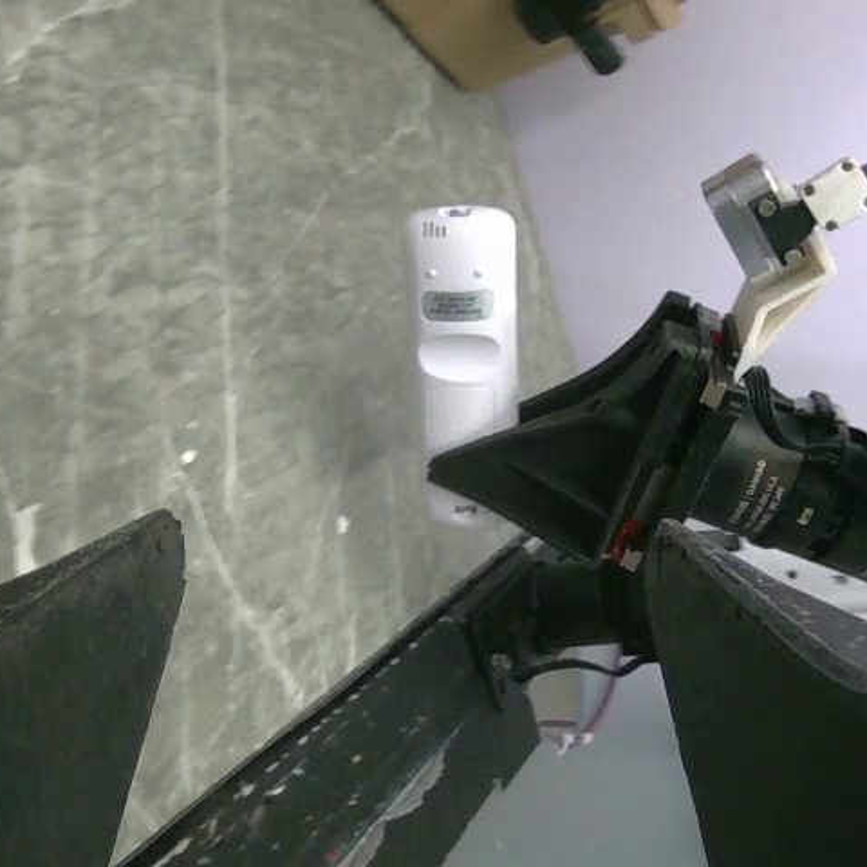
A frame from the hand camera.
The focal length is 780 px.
The breadth of the remote is about 3.9 centimetres.
The camera sees the remote at a depth of 29.2 centimetres.
At its longest, the remote measures roughly 9.2 centimetres.
